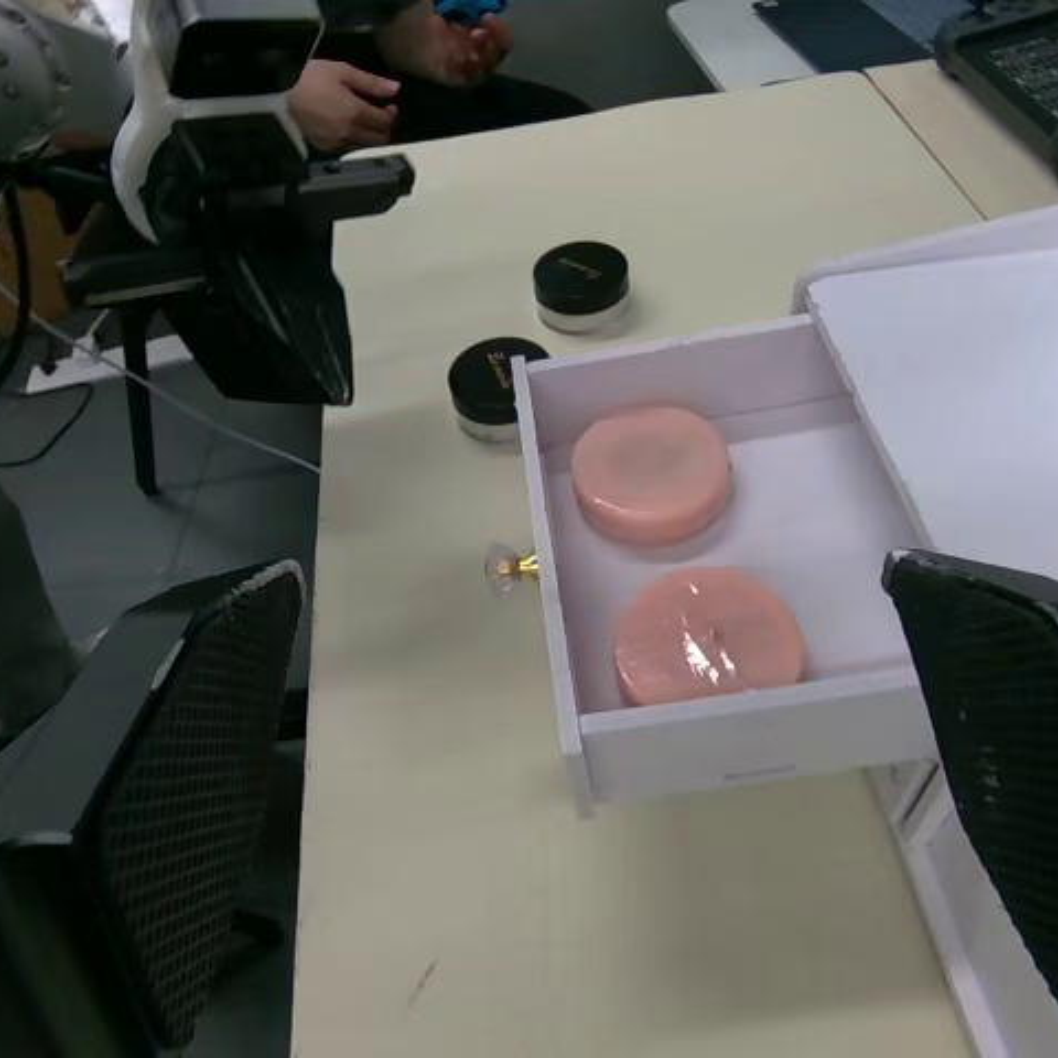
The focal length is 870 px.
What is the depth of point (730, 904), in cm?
29.0
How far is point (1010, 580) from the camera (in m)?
0.083
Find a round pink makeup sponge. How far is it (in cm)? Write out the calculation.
Location: (706, 633)
Opposite edges: (615, 645), (794, 619)
Span in the image = sqrt((794 - 615)**2 + (645 - 619)**2) = 181 px
Real span ~ 5.3 cm
Depth = focal length * real span / span in the image = 870 * 5.3 / 181 = 25.5 cm
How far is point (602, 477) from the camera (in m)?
0.293
